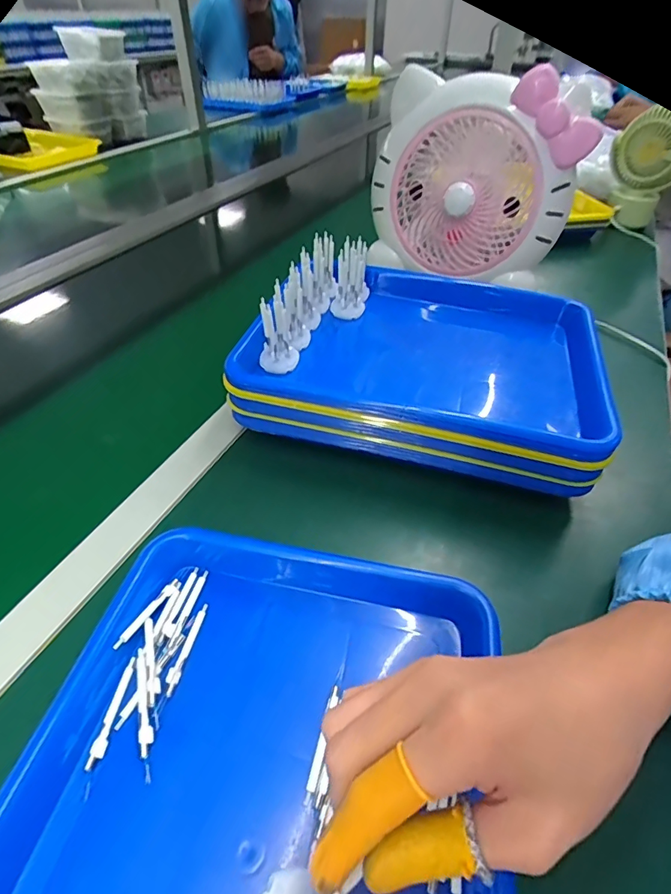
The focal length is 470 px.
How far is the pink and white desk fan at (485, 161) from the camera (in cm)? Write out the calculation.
Edge pixels: (383, 143), (599, 143)
True span ≈ 26.4 cm
Span in pixels = 599 − 383 = 216 px
Depth = focal length × true span ÷ span in pixels = 470 × 26.4 ÷ 216 = 57.4 cm
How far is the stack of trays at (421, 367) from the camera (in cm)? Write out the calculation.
Edge pixels: (225, 359), (620, 442)
True span ≈ 41.2 cm
Span in pixels = √((620 − 225)² + (442 − 359)²) = 404 px
Depth = focal length × true span ÷ span in pixels = 470 × 41.2 ÷ 404 = 47.9 cm
